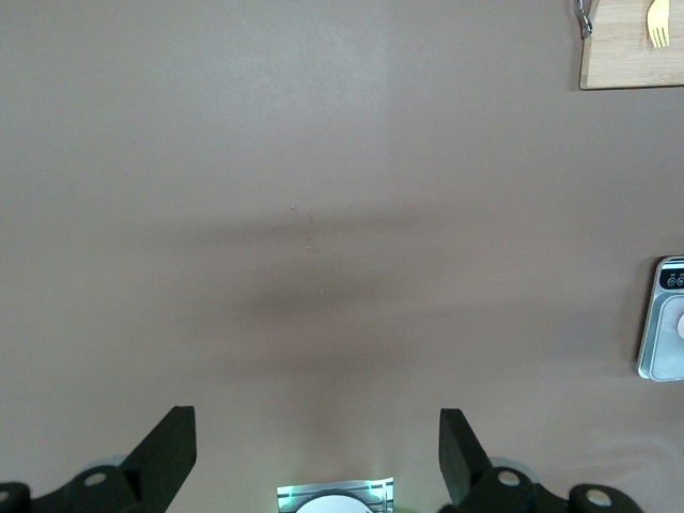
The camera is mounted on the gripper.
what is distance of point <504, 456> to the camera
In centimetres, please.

~70.8 centimeters.

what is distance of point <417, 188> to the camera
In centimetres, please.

~55.0 centimeters.

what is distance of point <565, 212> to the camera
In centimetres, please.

~57.8 centimeters.

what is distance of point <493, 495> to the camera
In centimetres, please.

~9.8 centimeters.

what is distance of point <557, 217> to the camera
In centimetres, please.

~58.0 centimeters.

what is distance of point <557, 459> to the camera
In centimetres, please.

~71.9 centimeters.

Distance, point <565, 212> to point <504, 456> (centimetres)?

~42.7 centimeters.

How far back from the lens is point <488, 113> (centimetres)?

~52.8 centimeters.

